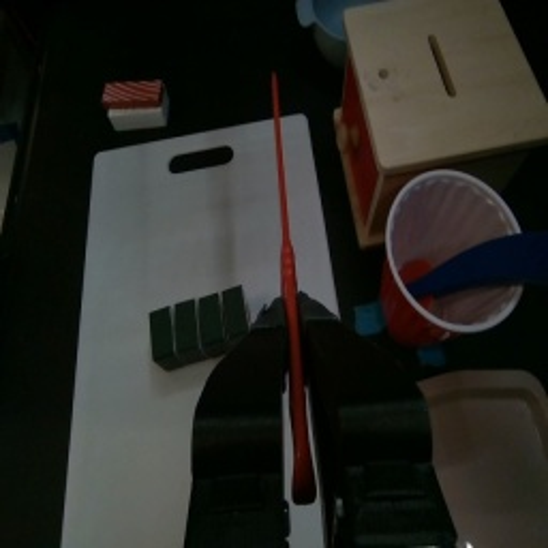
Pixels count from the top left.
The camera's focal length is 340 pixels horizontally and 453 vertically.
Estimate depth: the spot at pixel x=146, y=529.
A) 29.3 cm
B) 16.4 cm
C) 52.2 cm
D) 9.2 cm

A

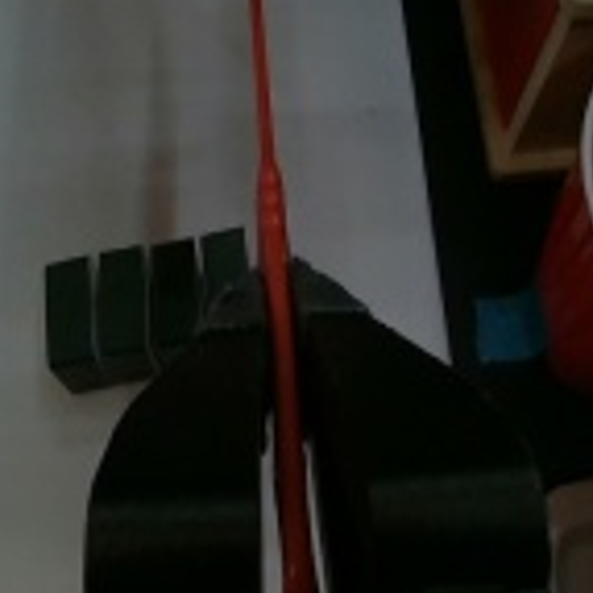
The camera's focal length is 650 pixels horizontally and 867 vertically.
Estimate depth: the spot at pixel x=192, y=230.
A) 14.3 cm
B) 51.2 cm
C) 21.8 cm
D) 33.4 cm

D

